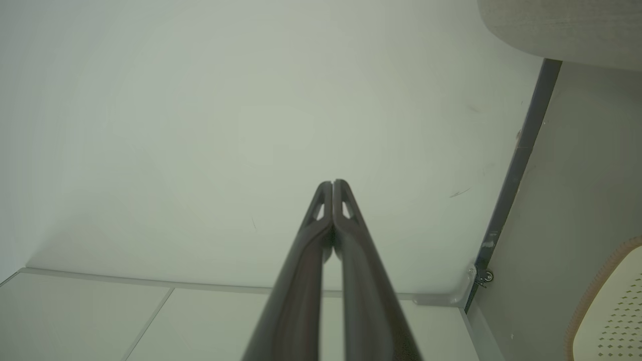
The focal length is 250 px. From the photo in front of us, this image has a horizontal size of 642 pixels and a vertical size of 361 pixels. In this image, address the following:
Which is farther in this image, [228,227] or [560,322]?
[228,227]

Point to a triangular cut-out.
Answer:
[319, 211]

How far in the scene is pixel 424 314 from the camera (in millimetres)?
926

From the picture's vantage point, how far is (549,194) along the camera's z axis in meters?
0.613

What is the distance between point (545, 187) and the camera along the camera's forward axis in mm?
624

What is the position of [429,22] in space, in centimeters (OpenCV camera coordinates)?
(25.3, -36.1, 55.6)

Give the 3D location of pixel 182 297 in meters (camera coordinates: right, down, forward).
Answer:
(-0.532, 0.459, 0.955)

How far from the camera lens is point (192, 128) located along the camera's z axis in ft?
2.336

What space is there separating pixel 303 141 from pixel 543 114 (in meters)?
0.640

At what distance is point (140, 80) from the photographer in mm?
655

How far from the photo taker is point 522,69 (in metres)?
0.586

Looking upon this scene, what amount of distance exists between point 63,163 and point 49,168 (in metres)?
0.073

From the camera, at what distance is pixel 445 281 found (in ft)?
3.118

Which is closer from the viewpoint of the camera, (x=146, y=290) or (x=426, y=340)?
(x=426, y=340)

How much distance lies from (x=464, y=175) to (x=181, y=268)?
1.107 metres

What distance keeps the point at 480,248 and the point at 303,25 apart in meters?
0.905

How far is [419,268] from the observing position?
93.1 cm

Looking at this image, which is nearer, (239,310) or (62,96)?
(62,96)
